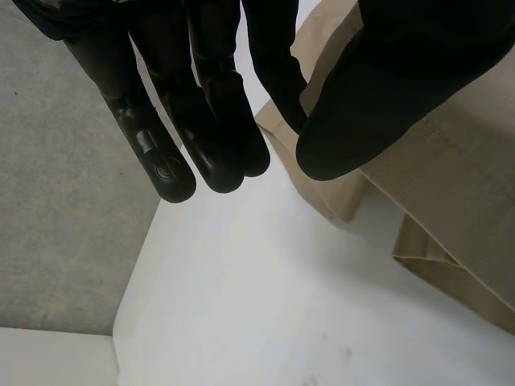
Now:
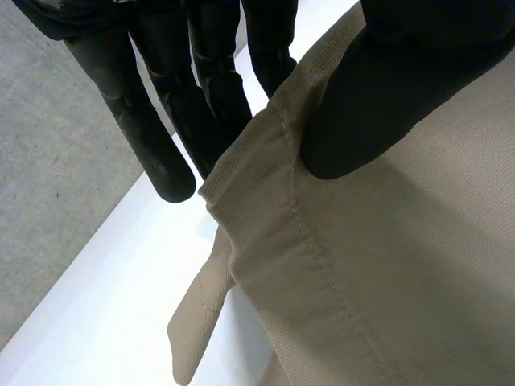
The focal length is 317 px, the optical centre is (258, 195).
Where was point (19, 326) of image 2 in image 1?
[126, 285]
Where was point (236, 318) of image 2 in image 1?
[309, 236]
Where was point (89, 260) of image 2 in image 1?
[164, 222]
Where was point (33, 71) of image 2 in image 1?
[67, 67]
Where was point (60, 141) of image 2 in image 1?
[109, 125]
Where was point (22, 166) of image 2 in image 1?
[86, 156]
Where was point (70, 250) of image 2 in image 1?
[145, 218]
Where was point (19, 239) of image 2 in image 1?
[103, 217]
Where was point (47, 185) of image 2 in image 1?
[111, 167]
